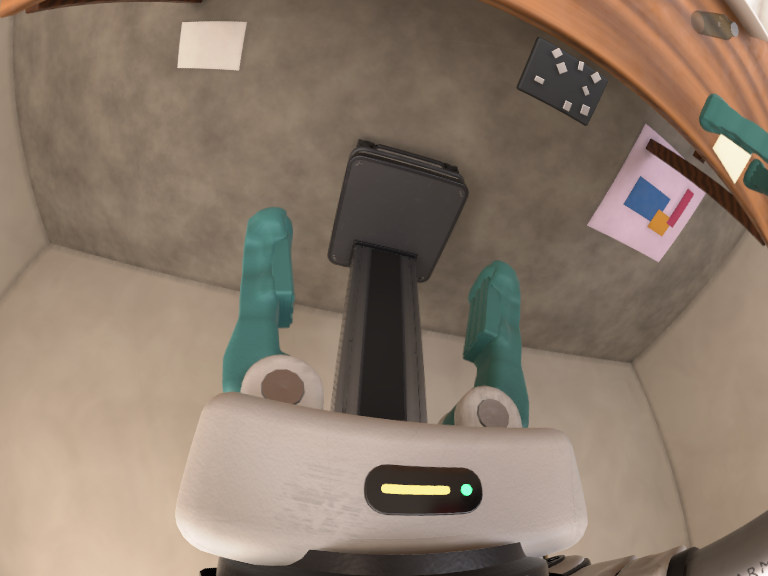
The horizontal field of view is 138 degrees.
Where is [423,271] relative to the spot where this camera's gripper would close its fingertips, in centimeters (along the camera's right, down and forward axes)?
(14.9, -5.0, 108.5)

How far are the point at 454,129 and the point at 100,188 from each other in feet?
5.765

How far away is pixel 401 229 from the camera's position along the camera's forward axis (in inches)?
42.67

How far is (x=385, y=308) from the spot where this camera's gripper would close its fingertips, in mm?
806

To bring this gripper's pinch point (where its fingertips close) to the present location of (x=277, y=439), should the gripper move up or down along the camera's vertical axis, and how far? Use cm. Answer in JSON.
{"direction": "down", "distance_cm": 3.5}

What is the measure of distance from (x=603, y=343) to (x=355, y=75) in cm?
228.7

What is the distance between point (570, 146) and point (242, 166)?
1343mm

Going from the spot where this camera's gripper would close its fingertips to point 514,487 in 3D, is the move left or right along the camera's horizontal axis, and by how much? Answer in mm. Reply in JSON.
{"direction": "right", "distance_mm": 21}

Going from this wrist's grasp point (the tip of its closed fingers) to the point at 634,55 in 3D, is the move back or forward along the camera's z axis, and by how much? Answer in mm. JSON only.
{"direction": "forward", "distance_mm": 135}

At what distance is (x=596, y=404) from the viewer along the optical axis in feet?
5.652

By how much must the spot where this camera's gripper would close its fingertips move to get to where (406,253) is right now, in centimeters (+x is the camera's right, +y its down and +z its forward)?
(7.9, -11.1, 102.1)

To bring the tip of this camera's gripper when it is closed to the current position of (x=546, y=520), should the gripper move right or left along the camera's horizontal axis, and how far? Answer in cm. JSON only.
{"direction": "right", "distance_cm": 2.6}

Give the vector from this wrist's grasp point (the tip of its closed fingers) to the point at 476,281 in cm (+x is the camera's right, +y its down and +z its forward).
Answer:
(3.5, 1.0, 0.1)

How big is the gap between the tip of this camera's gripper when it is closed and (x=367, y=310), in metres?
0.783

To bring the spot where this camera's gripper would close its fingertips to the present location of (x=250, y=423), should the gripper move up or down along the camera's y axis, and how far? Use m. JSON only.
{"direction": "down", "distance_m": 0.033}

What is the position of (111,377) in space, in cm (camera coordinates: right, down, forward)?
(-124.0, 40.7, 104.3)

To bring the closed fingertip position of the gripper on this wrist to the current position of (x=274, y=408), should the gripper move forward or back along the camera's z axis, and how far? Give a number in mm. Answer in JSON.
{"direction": "back", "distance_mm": 77}

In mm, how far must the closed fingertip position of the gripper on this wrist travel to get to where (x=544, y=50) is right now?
370

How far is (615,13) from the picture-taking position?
0.224m

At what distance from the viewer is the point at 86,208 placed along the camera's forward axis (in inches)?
48.31
